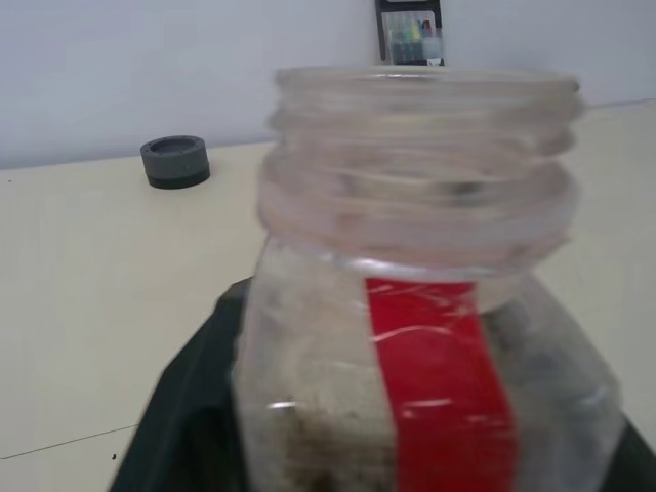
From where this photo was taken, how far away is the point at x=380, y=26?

Somewhere near 49.4 centimetres.

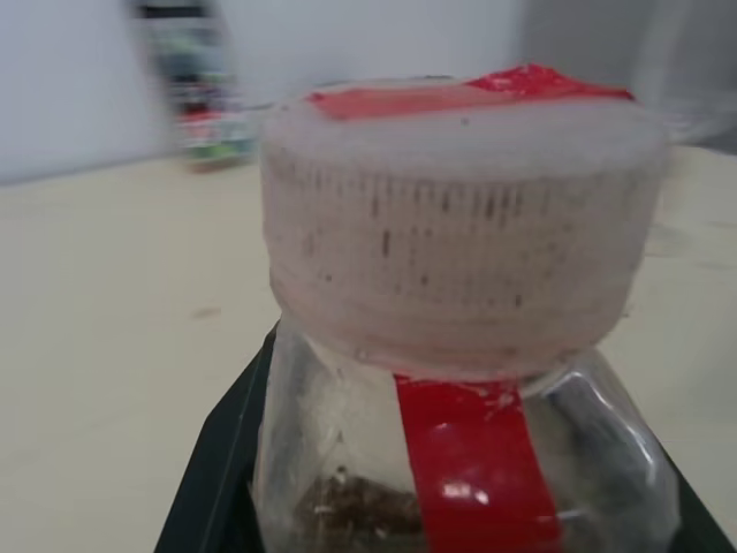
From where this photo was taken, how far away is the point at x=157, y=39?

Somewhere near 46.5 centimetres.

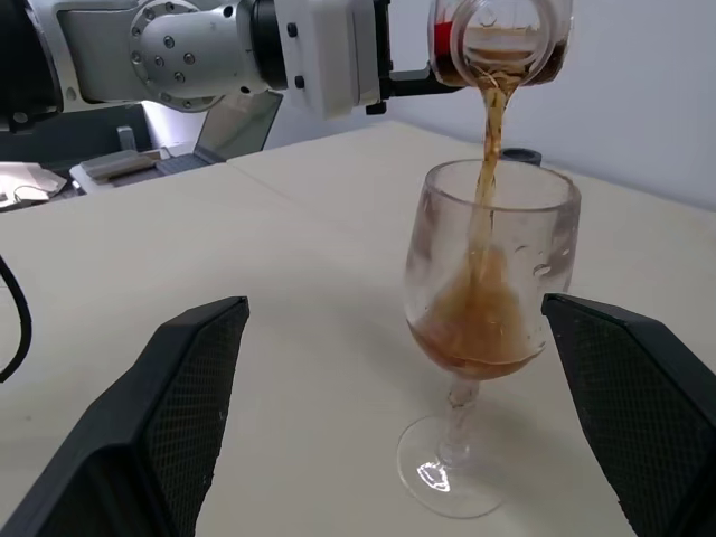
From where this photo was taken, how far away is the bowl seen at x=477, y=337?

Somewhere near 18.1 centimetres.

